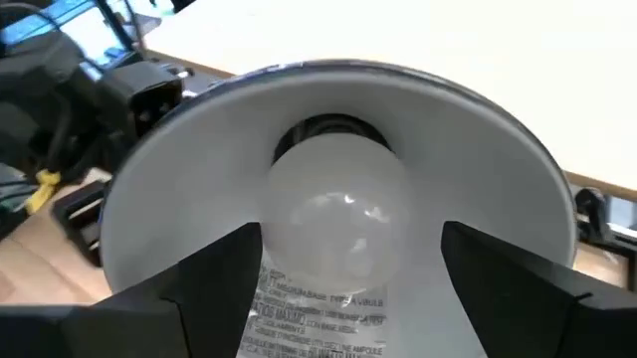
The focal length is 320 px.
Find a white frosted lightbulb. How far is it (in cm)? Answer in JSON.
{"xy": [338, 229], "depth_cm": 12.0}
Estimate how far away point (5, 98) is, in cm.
23.6
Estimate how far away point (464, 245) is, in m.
0.091
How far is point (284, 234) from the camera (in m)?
0.124
